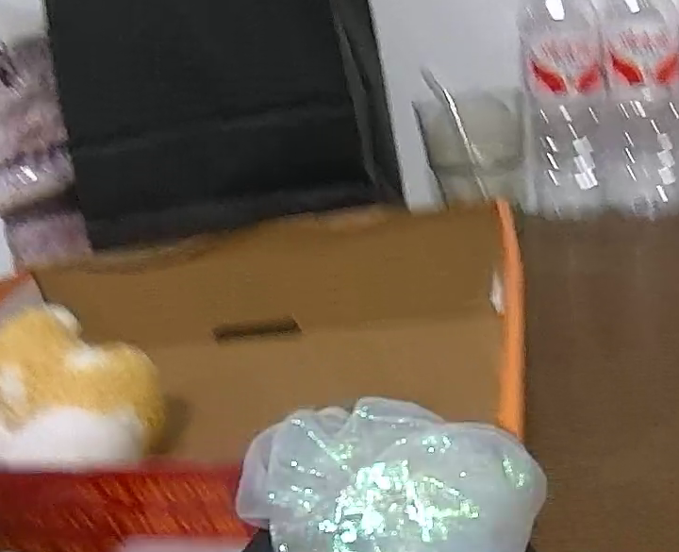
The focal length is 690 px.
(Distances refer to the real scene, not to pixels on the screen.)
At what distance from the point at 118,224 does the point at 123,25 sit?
168mm

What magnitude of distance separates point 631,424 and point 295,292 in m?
0.221

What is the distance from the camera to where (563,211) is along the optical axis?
56.0 centimetres

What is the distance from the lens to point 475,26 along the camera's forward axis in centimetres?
55.8

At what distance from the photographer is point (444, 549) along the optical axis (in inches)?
4.12

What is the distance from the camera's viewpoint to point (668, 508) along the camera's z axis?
240 millimetres

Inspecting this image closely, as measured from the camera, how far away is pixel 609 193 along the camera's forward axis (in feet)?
1.791

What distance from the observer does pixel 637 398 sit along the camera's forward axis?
0.312 m

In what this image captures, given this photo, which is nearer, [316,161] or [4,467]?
[4,467]

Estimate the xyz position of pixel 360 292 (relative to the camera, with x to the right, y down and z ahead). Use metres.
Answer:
(0.013, 0.010, 0.428)

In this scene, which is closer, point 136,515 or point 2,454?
point 136,515

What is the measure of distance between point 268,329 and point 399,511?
1.135ft

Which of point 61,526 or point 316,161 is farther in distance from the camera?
point 316,161

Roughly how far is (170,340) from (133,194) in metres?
0.158

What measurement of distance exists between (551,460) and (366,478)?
0.634ft

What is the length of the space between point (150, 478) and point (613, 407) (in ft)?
0.698

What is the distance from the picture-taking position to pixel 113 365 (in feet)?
1.072

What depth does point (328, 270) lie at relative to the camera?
0.427m

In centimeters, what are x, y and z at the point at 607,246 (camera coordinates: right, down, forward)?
(19.6, -2.5, 49.1)

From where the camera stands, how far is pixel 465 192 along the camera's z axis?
21.63 inches

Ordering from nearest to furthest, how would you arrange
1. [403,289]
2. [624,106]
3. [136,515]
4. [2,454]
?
[136,515] < [2,454] < [403,289] < [624,106]

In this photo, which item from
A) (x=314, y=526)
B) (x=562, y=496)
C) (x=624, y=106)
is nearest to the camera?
(x=314, y=526)

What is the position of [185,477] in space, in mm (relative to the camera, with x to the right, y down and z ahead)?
(-50, 63, 213)
